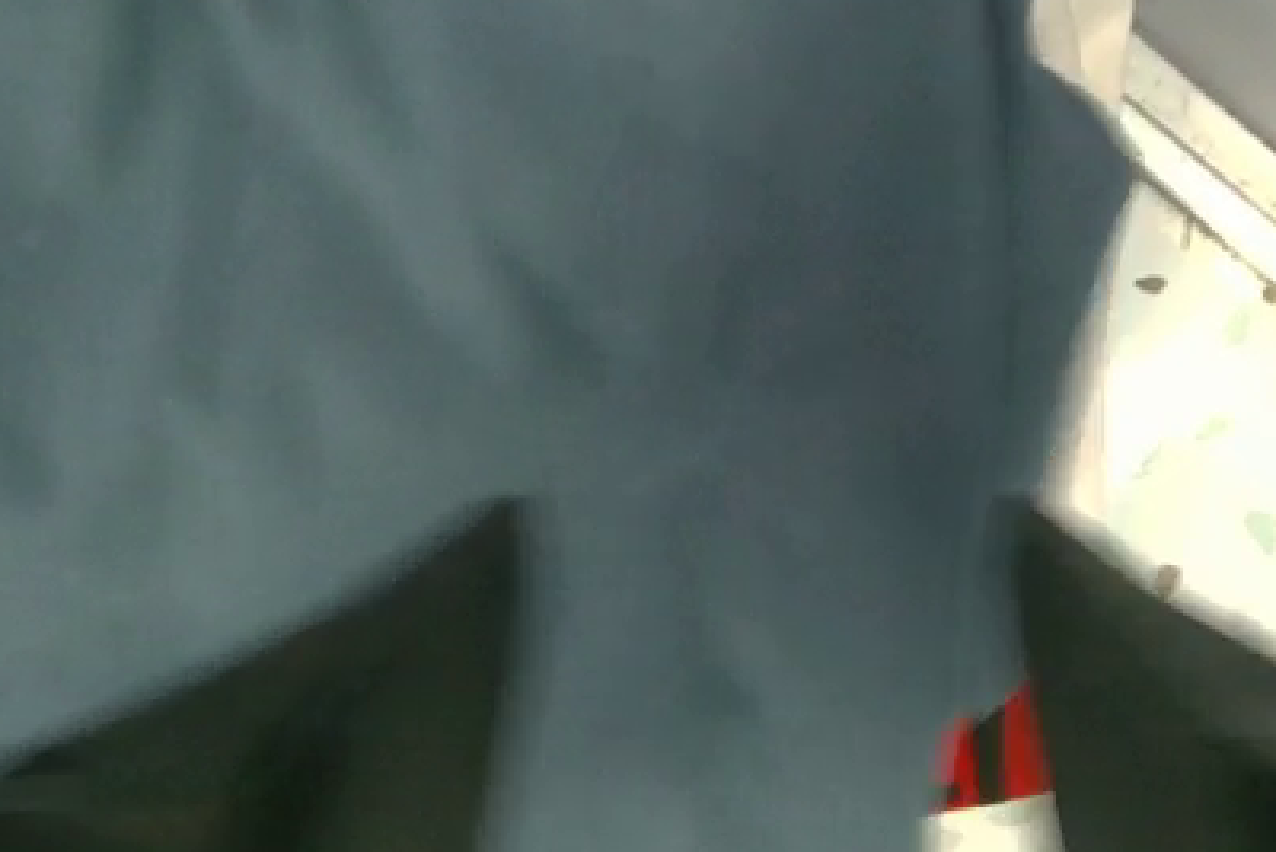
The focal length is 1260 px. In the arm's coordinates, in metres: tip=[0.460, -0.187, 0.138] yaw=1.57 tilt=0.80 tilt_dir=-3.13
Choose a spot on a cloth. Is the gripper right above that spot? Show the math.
Cloth: at (326, 106)
Going straight down, the gripper lands at: (772, 455)
Error right in the picture ≈ -0.079 m
Error up in the picture ≈ 0.060 m
Picture right, in the arm's axes = (cos(yaw), sin(yaw)) = (cos(1.57), sin(1.57)) = (0.001, 1.000)
Picture up, in the arm's axes = (-sin(yaw), cos(yaw)) = (-1.000, 0.001)
Move = error right * picture right + error up * picture up = -0.079 * (0.001, 1.000) + 0.060 * (-1.000, 0.001) = (-0.060, -0.079) m
Target = tip + move = (0.460, -0.187) + (-0.060, -0.079) = (0.400, -0.266) m
Distance to move = sqrt((-0.060)^2 + (-0.079)^2) = 0.099 m
Lined up (within 0.02 m)? 0.099 >= 0.02, so no
